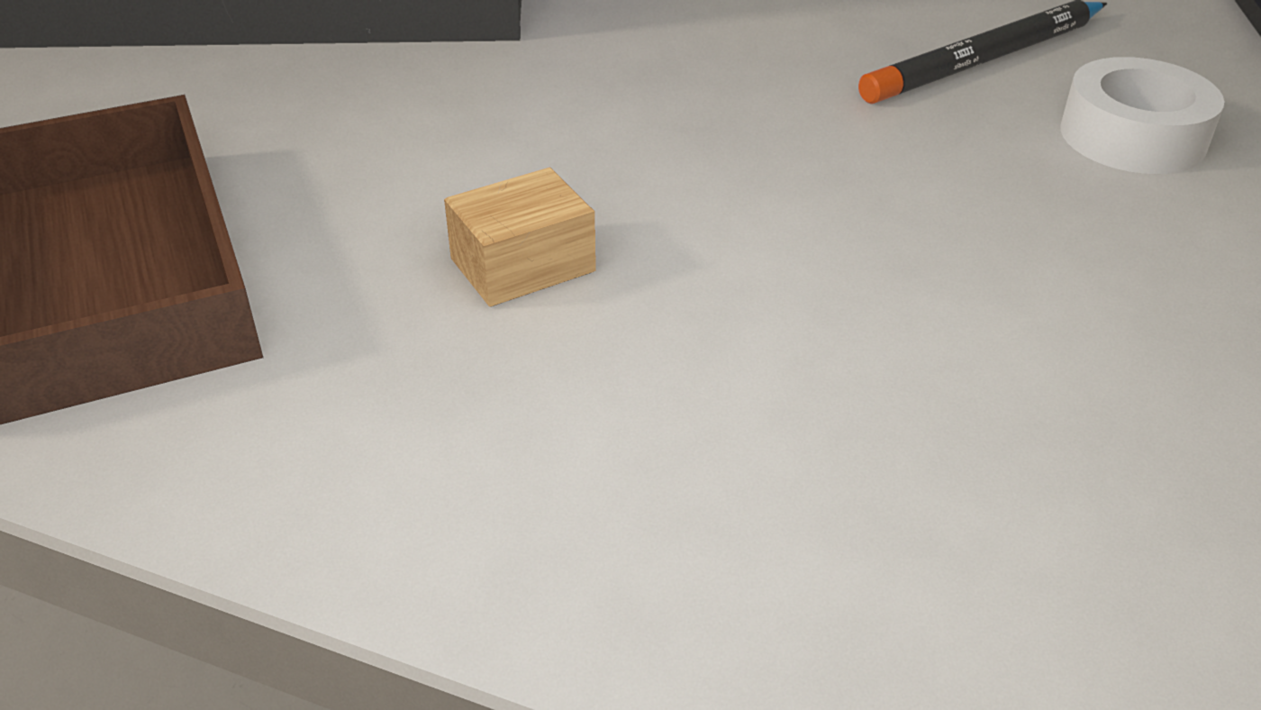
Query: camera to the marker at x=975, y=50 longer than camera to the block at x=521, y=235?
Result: yes
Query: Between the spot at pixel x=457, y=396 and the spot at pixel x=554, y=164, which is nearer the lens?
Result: the spot at pixel x=457, y=396
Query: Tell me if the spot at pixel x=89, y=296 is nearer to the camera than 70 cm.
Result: yes
